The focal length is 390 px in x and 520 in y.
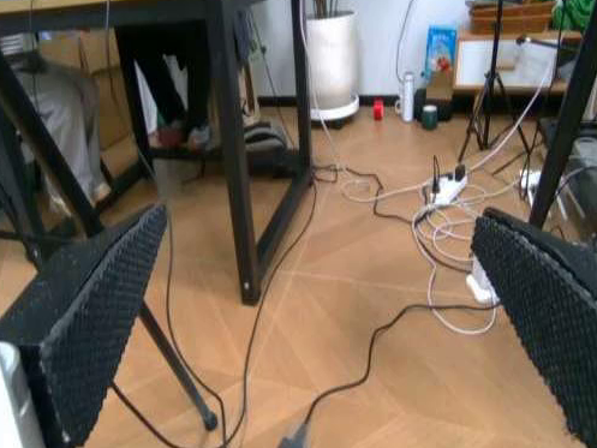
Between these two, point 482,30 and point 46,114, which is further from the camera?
point 482,30

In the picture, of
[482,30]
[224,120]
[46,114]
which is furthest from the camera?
[482,30]

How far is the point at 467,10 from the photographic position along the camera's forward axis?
233.1 centimetres

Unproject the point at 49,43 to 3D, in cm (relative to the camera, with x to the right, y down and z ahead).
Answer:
(-141.0, -76.7, 214.2)

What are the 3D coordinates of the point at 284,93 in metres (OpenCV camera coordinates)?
(-0.103, -0.719, 2.828)

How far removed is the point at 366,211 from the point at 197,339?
31.92 inches

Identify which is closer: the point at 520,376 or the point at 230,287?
the point at 520,376

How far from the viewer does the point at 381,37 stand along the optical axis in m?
2.522

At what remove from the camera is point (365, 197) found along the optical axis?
1714 millimetres

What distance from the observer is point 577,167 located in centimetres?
145.6

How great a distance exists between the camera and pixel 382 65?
257.1 centimetres

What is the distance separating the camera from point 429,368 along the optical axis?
1.011 m

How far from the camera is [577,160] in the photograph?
1.485 m

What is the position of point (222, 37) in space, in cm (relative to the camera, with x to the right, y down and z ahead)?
(-19.1, -35.4, 97.1)

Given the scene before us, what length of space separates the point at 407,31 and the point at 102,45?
1.934 m

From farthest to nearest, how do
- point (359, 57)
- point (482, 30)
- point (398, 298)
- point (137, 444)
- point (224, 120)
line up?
point (359, 57) → point (482, 30) → point (398, 298) → point (224, 120) → point (137, 444)

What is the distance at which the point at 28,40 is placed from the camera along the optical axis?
1369 millimetres

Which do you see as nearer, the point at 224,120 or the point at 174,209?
the point at 224,120

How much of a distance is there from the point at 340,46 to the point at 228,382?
168.2 cm

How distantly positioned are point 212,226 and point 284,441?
0.929 metres

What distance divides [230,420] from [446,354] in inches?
22.57

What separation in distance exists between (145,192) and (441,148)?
5.068ft

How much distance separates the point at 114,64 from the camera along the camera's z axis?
246.5 centimetres
